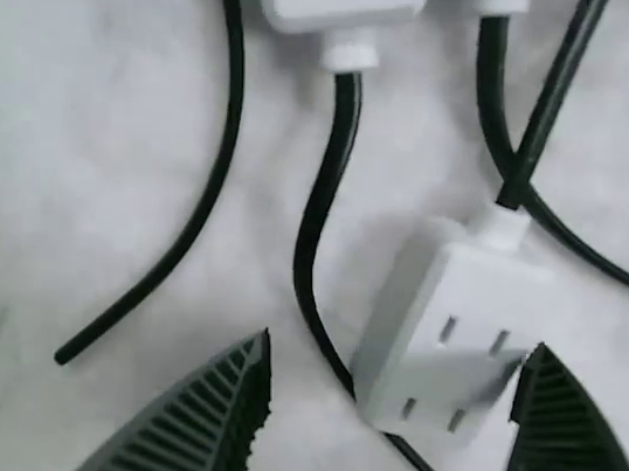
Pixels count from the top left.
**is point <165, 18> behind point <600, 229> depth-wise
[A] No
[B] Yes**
A

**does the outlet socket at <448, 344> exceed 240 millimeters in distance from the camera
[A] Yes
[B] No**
B

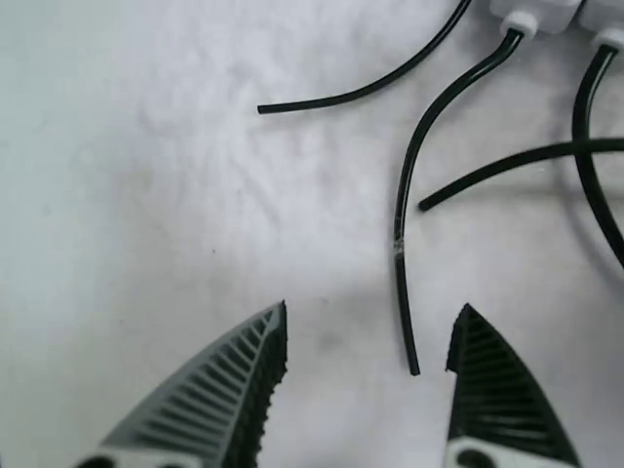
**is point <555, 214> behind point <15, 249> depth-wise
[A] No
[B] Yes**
A

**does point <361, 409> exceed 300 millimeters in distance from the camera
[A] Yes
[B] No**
B

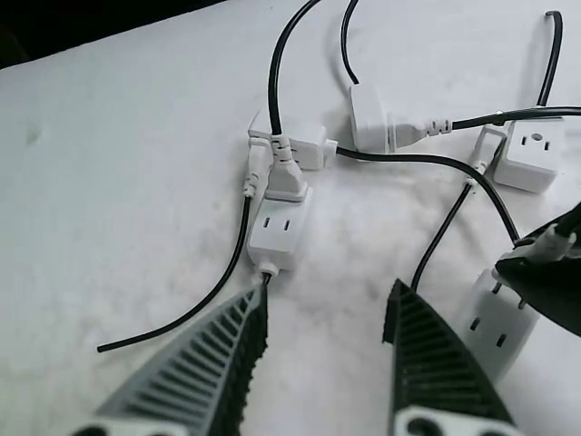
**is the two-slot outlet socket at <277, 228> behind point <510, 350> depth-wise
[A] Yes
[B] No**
A

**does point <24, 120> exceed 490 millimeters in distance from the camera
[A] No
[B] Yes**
A

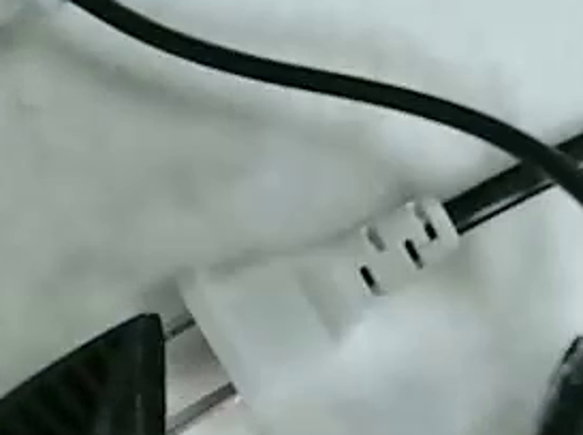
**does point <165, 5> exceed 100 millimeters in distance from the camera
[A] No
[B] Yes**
B

